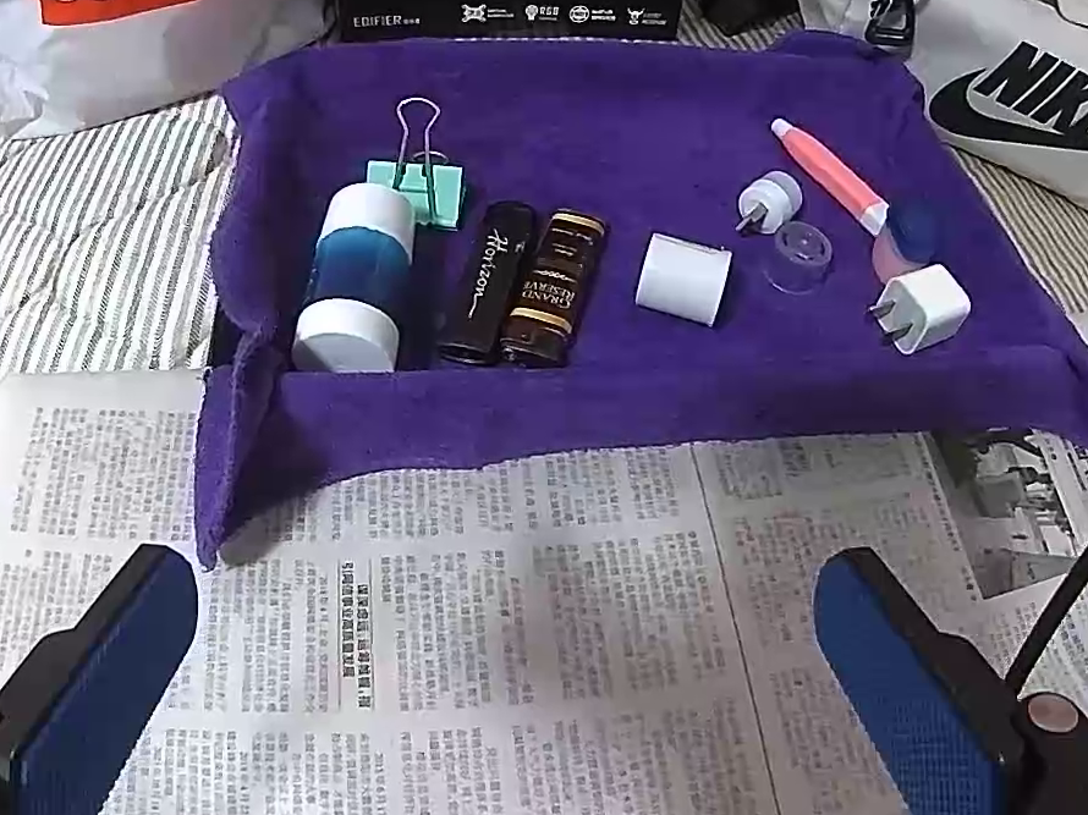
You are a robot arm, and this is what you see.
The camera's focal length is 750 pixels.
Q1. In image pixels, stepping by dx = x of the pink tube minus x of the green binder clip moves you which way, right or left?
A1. right

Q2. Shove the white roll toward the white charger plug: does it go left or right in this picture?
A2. right

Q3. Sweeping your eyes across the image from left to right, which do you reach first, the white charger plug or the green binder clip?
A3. the green binder clip

